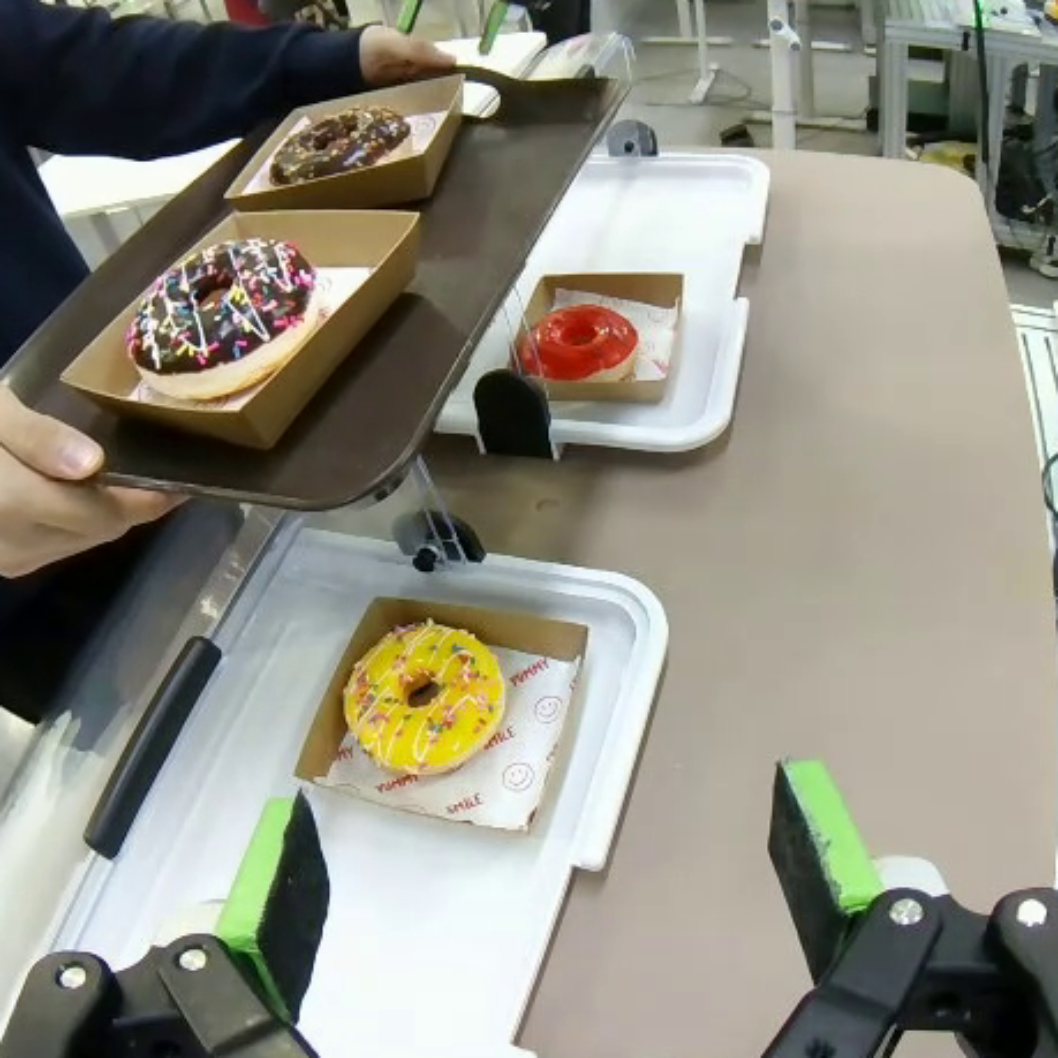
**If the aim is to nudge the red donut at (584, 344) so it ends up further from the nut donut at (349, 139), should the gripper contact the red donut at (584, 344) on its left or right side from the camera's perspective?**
left

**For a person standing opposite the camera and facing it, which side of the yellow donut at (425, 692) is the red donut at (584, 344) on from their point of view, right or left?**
left

